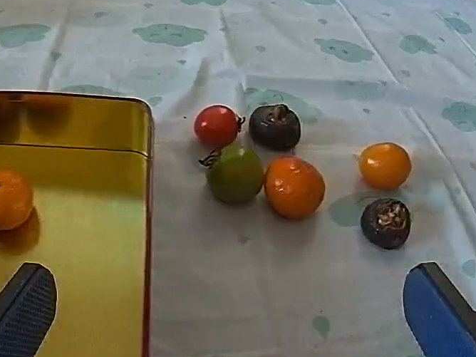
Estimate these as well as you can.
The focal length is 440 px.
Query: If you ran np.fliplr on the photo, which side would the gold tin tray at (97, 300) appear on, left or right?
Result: right
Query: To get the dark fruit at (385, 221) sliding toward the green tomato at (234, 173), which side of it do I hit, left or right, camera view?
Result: right
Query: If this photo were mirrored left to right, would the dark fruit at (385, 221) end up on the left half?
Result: yes
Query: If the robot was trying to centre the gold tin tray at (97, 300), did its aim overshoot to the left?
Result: no
